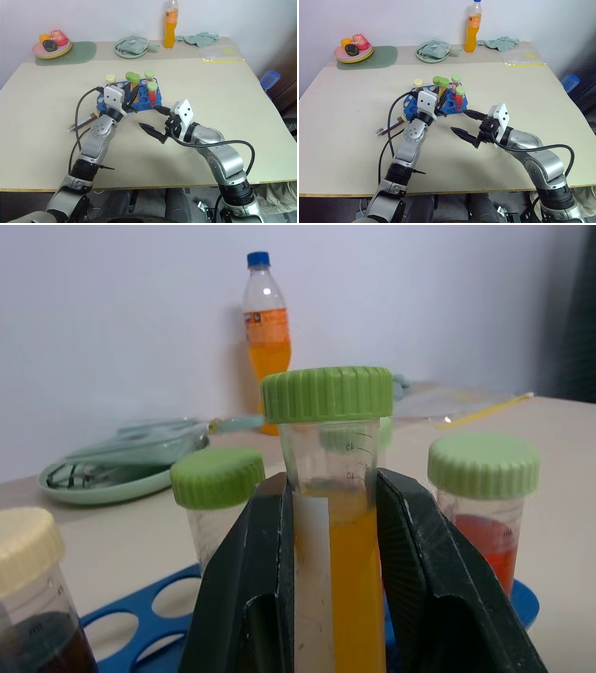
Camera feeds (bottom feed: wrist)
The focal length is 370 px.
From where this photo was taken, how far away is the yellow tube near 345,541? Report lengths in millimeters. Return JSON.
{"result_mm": 91}

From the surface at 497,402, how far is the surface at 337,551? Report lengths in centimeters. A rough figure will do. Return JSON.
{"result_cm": 61}

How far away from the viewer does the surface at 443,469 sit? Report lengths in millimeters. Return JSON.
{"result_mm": 125}

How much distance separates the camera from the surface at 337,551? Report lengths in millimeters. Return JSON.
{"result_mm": 91}

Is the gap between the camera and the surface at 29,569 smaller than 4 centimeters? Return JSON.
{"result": false}

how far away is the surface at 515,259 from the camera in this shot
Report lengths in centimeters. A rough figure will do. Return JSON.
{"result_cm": 85}

